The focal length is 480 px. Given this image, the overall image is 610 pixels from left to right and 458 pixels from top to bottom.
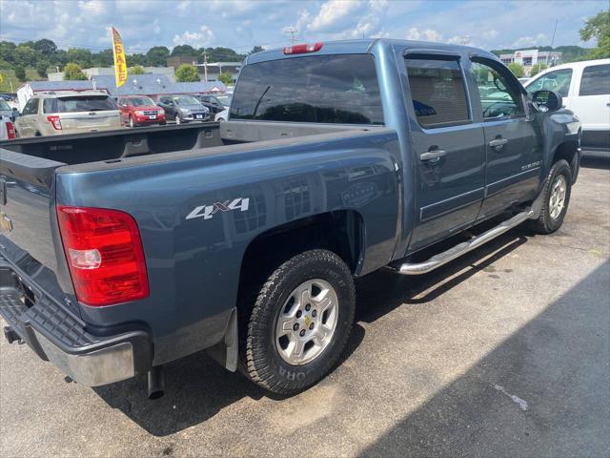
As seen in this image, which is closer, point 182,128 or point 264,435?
point 264,435

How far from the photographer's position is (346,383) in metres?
2.92

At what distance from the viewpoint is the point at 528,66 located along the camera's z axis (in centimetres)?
7856

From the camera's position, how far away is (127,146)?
3826 millimetres

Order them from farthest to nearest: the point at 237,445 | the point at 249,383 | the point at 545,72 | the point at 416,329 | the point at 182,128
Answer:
the point at 545,72
the point at 182,128
the point at 416,329
the point at 249,383
the point at 237,445

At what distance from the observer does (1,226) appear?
2795mm

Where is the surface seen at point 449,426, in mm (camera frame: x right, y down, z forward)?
(764, 1046, 2529)

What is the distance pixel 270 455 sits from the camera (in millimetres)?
2359

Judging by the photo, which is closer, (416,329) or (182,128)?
(416,329)

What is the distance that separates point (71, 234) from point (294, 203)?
3.41 ft

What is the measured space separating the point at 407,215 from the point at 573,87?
27.5 feet

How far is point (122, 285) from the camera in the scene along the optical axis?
6.41 ft

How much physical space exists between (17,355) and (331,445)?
2.31 m

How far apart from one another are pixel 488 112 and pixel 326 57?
151cm

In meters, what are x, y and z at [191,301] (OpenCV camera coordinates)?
(-0.51, 0.32, 2.13)

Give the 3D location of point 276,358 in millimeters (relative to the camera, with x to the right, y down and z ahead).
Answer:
(-153, 702, 2600)

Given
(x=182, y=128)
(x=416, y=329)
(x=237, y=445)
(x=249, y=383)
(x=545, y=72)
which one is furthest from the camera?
(x=545, y=72)

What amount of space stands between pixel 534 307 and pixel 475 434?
1744mm

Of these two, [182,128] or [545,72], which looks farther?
[545,72]

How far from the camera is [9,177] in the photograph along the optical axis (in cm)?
240

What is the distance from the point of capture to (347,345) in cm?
334

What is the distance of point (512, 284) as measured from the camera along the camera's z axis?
4293 mm

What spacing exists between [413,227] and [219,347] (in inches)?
61.7
